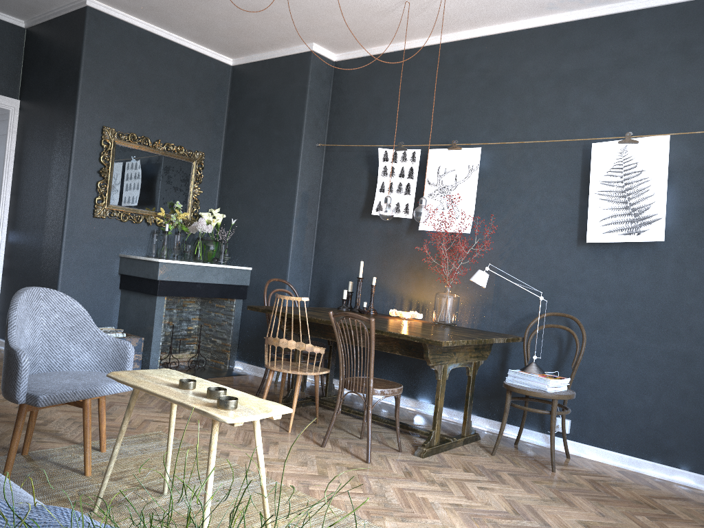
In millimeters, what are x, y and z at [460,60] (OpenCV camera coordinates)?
(852, -1675, 4797)

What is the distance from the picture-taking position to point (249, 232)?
5776mm

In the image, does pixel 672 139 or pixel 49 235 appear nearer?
pixel 672 139

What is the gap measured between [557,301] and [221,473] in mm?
2513

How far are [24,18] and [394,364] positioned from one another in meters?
4.54

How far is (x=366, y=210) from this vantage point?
208 inches

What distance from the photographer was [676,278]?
3745mm

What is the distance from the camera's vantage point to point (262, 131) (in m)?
5.74

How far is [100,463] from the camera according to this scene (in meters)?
2.93

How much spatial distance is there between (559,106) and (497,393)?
2.09 metres

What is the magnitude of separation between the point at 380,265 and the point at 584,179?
1780 millimetres

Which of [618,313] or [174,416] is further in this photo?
[618,313]

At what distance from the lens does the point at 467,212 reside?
15.0 ft

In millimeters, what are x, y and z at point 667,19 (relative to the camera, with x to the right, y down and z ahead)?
(1999, -1612, 3866)

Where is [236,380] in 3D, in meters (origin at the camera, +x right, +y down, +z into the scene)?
(-0.99, 0.92, 5.24)

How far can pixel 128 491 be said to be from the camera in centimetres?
262

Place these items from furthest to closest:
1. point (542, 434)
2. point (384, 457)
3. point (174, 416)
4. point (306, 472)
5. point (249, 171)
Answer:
1. point (249, 171)
2. point (542, 434)
3. point (384, 457)
4. point (306, 472)
5. point (174, 416)

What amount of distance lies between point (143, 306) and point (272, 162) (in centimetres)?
173

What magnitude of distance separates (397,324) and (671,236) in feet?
5.90

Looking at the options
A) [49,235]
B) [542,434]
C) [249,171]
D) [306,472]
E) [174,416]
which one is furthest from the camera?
[249,171]

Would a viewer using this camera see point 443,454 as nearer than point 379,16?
Yes

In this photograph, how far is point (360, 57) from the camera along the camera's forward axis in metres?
5.44

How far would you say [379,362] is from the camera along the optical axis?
16.7ft
